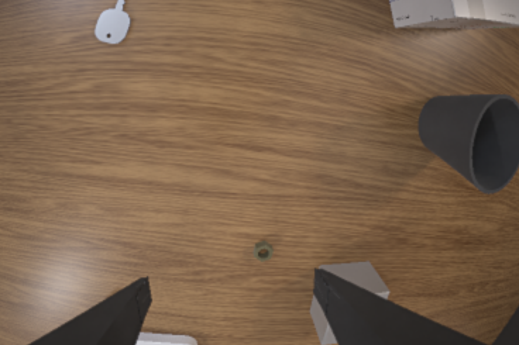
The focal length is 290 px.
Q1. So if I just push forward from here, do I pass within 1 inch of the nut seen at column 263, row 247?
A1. No.

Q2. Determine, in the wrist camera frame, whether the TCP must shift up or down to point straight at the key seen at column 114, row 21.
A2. up

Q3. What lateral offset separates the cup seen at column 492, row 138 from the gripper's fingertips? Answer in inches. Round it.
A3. right: 9

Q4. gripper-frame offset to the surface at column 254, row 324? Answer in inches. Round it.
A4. right: 1; down: 5; forward: 6

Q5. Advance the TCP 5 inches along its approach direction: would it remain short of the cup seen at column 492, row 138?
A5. No.

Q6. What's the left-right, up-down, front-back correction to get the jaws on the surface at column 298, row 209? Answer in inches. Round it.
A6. right: 2; up: 0; forward: 5

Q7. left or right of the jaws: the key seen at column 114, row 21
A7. left

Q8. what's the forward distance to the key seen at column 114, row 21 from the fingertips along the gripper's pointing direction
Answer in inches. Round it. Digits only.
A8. 4

